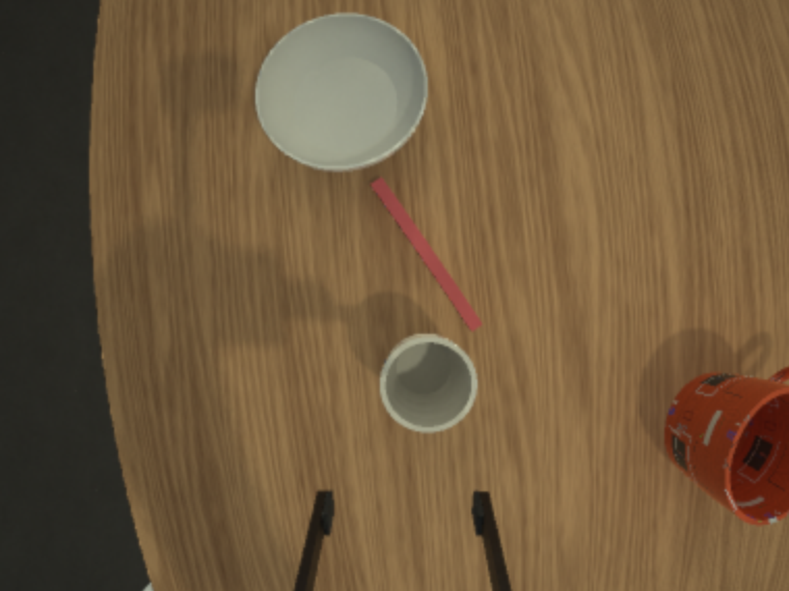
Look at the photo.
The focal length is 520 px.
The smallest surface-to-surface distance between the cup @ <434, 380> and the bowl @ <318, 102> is 0.11 meters.
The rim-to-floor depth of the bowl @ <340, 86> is 0.03 meters.
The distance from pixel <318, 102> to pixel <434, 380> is 0.21 meters.
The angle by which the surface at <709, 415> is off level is 88°.
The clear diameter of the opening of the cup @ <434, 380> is 0.05 meters.
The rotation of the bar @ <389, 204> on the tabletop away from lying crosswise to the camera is 55°.
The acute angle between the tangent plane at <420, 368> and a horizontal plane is 0°.
